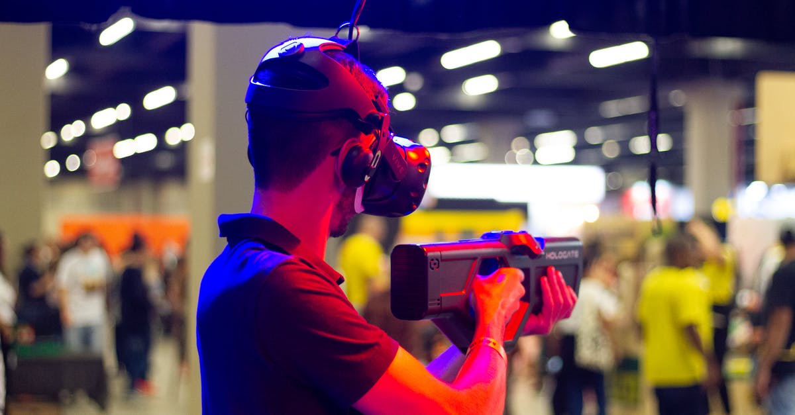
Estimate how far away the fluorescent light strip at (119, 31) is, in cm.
651.2
